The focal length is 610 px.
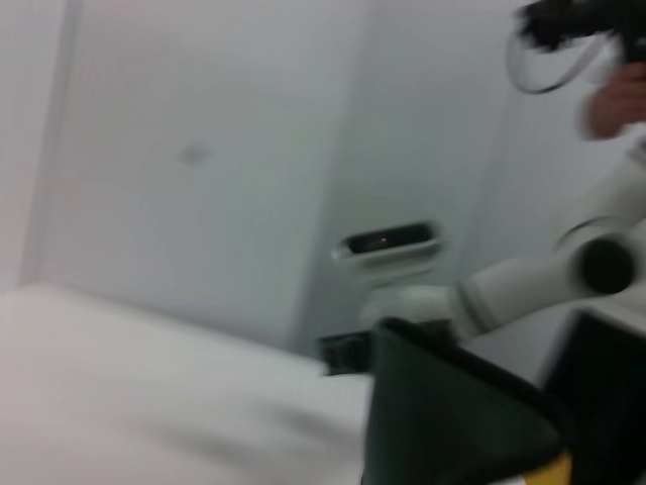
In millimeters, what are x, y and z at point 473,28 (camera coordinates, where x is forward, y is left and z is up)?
(1122, -285, 391)

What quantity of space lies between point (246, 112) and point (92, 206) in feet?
0.799

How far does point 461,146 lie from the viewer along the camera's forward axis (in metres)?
1.159

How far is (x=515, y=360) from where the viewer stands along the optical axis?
1.250 meters

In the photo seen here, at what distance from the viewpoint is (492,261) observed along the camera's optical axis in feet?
3.935

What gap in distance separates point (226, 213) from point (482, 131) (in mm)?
560

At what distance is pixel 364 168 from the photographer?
1148 millimetres

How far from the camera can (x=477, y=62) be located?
1.137m

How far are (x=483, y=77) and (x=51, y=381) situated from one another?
35.07 inches

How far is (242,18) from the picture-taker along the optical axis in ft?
2.639

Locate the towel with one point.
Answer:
[549,469]

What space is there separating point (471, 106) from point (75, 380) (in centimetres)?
83.6

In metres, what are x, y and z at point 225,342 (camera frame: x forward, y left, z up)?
(0.898, 0.132, -0.142)

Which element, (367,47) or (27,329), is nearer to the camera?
(27,329)

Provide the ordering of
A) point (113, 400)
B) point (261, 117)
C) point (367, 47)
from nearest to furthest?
point (113, 400)
point (261, 117)
point (367, 47)

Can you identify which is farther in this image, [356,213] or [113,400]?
[356,213]

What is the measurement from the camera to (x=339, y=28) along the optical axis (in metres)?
0.819

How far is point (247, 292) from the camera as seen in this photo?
2.889ft
